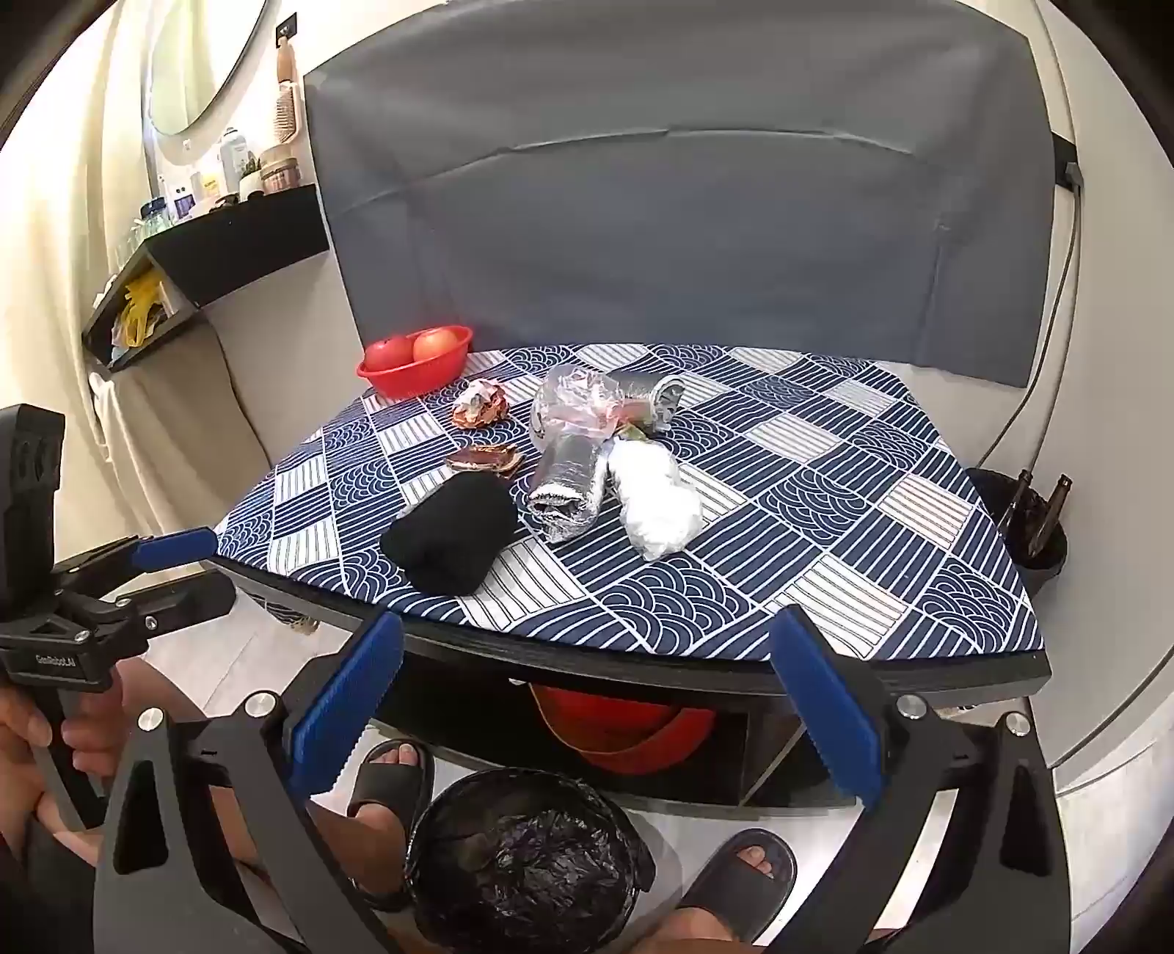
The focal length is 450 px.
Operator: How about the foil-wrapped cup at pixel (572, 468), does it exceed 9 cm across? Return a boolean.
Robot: false
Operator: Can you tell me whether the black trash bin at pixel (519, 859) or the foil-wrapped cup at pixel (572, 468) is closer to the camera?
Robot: the foil-wrapped cup
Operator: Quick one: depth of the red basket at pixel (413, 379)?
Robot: 57.3 cm
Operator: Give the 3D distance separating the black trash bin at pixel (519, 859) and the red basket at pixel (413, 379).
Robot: 65.1 cm
